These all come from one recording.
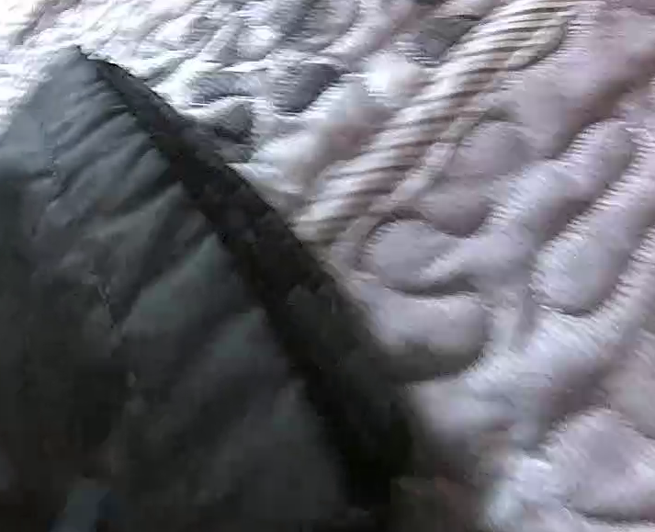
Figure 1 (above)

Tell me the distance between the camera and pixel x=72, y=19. Around 23.4 cm
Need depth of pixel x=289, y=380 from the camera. Around 9.7 cm
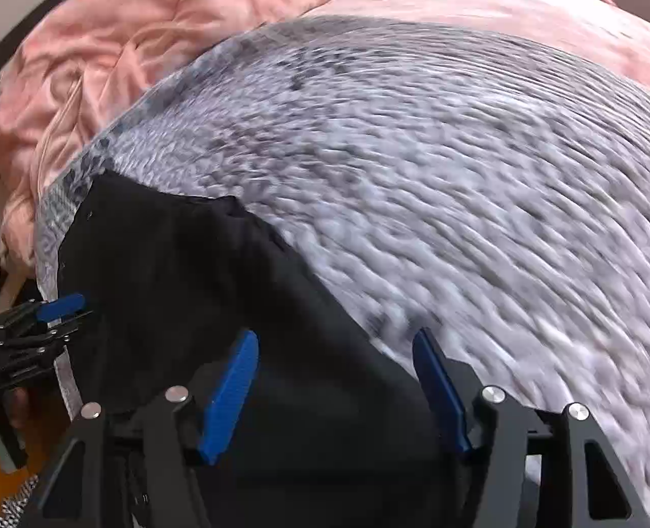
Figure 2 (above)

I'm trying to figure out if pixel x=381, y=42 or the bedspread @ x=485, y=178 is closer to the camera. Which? The bedspread @ x=485, y=178
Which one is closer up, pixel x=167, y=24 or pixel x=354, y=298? Pixel x=354, y=298
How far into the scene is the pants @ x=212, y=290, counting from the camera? Around 21.1 cm
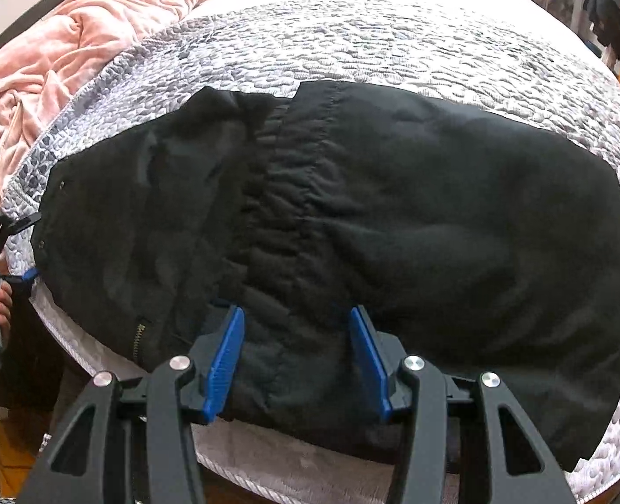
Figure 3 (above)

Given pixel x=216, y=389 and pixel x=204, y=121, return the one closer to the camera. Pixel x=216, y=389
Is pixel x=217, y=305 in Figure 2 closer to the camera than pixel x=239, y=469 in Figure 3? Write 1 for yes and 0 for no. 0
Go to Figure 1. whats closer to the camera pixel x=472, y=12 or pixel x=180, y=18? Pixel x=472, y=12
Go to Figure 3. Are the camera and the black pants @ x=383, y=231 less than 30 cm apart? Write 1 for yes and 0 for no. 1
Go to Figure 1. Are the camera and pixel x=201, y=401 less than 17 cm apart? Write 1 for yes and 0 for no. 1
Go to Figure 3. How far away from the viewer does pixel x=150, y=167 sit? Around 17.9 cm
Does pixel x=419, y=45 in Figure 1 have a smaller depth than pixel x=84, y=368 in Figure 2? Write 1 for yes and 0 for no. 1
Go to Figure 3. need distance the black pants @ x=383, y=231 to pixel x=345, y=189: Around 3.1 cm
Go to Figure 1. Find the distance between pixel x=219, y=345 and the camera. Around 10.2 cm
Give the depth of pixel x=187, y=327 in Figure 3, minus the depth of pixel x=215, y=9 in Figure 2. -30.4 cm
